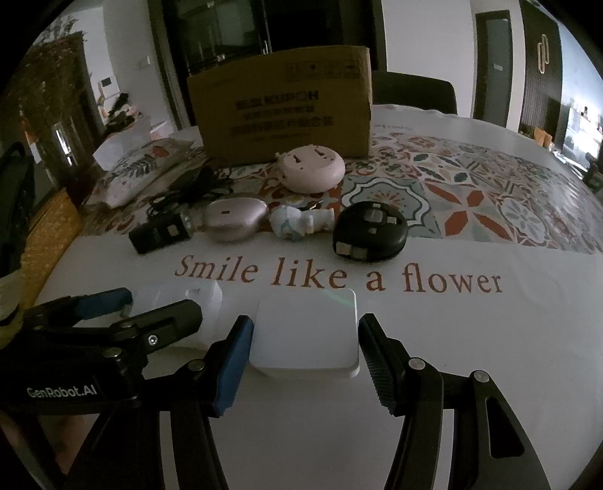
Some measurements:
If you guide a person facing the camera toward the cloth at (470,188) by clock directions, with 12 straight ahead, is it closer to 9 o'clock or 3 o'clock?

9 o'clock

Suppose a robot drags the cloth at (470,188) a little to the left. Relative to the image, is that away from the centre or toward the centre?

Toward the centre

